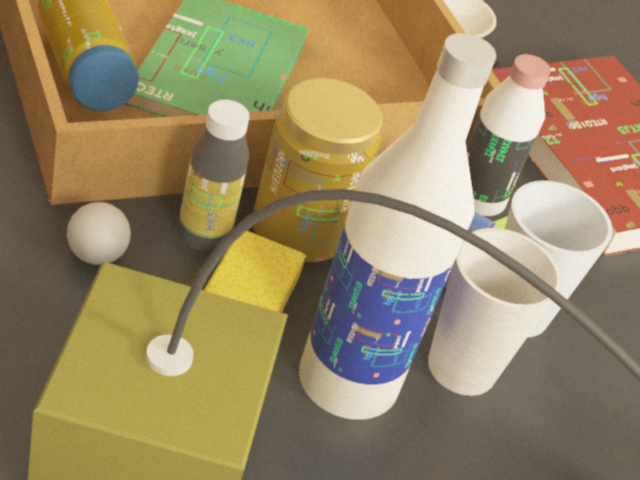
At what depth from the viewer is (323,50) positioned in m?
1.169

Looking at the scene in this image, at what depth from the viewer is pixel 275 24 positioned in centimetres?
115.5

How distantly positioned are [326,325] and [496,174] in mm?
271

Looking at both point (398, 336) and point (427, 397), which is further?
point (427, 397)

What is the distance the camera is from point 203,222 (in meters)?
0.924

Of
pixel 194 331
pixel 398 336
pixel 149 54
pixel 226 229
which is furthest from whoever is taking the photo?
pixel 149 54

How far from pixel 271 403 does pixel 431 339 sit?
14.9 cm

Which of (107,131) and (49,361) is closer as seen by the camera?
(49,361)

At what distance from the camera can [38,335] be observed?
2.792ft

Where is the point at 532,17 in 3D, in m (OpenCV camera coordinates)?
(0.231, -0.242, 1.302)

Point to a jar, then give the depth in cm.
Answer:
(90, 52), 96.6 cm

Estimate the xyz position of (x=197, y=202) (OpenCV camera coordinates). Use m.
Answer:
(-0.094, -0.029, 0.913)

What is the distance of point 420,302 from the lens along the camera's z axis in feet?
2.554

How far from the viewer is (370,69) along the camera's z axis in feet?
3.816

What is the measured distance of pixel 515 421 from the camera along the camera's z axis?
89.0cm

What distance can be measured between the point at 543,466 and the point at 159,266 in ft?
1.066

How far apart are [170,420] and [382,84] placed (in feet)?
1.775

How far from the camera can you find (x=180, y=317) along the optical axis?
709mm
